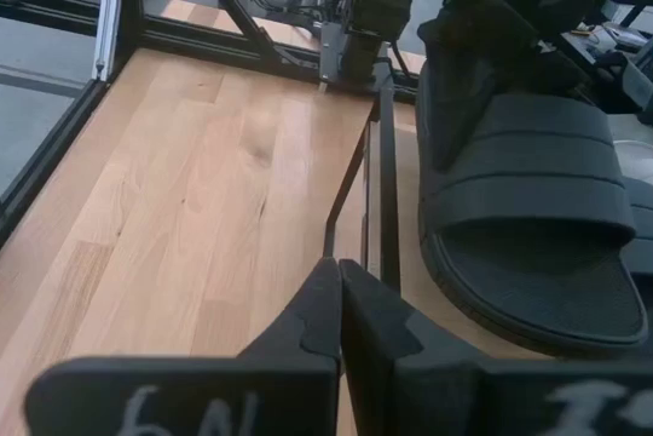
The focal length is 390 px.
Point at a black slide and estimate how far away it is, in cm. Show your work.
Position in the image: (527, 222)
Endpoints: (513, 93), (541, 351)
Size in pixels = sqrt((541 - 513)**2 + (351 - 93)**2) = 260 px
Real size ~ 12.9 cm
Distance = focal length * real size / size in pixels = 390 * 12.9 / 260 = 19.4 cm
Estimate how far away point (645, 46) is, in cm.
300.1
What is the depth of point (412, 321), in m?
0.07
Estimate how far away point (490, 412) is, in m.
0.04
